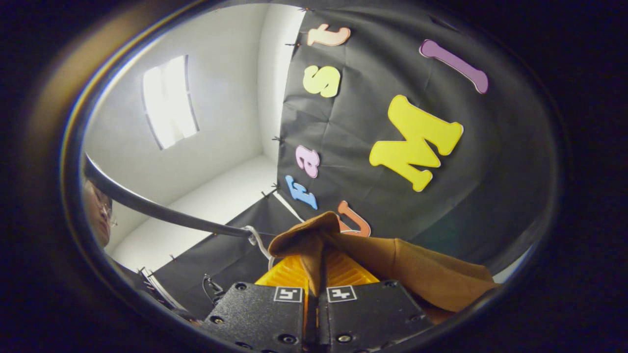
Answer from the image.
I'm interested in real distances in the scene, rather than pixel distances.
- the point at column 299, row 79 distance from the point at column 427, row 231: 45.5 in
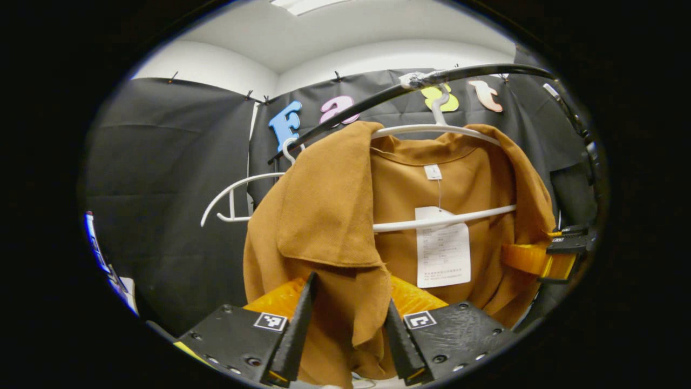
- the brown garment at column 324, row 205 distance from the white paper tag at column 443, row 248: 4.7 in
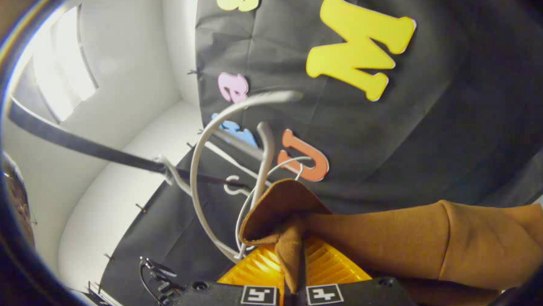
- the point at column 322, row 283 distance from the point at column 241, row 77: 37.7 in
